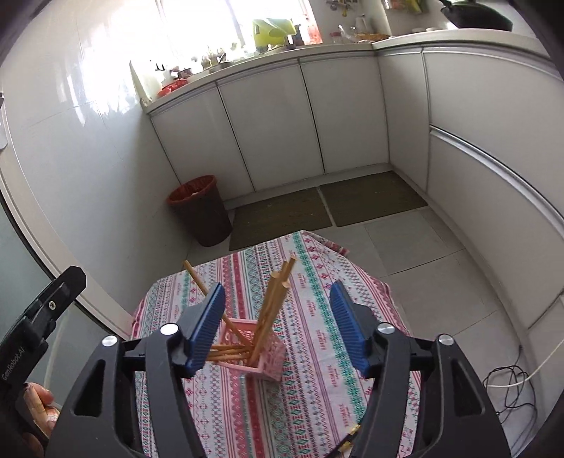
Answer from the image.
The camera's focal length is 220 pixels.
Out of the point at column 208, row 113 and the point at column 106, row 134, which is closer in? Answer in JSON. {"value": "point at column 106, row 134"}
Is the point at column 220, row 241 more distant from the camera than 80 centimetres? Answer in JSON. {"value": true}
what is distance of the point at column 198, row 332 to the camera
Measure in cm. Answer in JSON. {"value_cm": 7.6}
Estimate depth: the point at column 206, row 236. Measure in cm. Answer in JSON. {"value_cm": 106.0}
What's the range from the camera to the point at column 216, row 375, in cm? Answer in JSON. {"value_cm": 32.6}
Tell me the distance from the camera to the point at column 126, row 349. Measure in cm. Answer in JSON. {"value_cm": 6.2}
